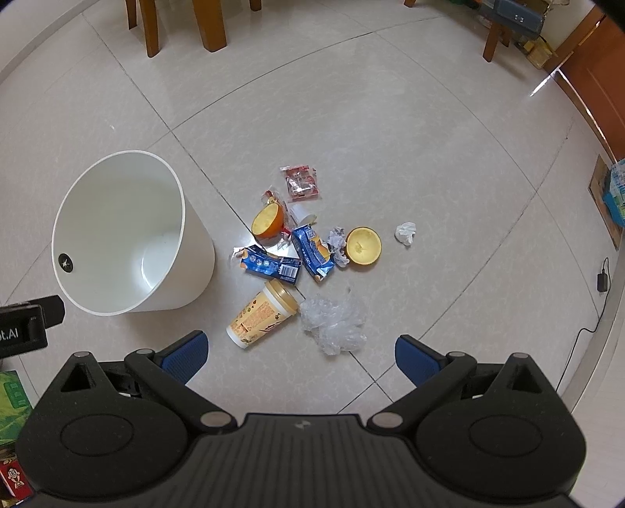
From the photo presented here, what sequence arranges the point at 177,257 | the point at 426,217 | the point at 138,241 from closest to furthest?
the point at 177,257 → the point at 138,241 → the point at 426,217

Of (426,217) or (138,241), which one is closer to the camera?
(138,241)

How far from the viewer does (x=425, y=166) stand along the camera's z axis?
2.134 feet

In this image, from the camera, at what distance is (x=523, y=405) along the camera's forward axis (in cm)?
5.3

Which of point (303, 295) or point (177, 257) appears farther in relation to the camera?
point (303, 295)

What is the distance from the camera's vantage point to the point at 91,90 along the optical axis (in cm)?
59.8

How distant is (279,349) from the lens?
563 millimetres

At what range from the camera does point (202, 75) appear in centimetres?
65.1

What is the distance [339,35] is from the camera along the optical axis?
0.73 meters

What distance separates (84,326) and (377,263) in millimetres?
661

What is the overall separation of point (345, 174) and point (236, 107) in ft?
1.06

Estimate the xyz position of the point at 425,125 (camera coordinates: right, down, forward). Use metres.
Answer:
(0.334, -0.392, 0.674)

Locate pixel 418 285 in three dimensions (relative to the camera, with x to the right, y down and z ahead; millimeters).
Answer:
(251, 31, 598)

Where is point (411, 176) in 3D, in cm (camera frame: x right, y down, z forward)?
(26.0, -22.5, 64.3)

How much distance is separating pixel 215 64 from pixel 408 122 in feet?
1.85

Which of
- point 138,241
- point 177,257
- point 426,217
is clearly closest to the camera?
point 177,257

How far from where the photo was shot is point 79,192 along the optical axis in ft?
1.14

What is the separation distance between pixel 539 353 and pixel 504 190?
1.535ft

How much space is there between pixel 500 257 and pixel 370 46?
0.75 metres

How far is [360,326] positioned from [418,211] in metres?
0.30

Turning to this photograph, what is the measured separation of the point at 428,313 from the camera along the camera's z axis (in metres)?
0.59

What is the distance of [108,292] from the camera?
43.2 cm
